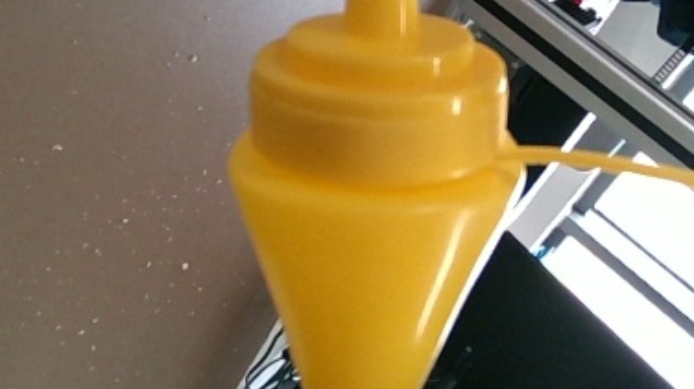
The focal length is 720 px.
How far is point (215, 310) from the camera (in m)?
0.61
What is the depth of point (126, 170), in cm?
36.1
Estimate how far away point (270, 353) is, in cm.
88.5
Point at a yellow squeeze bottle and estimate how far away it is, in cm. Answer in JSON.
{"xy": [375, 185], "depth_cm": 9.9}
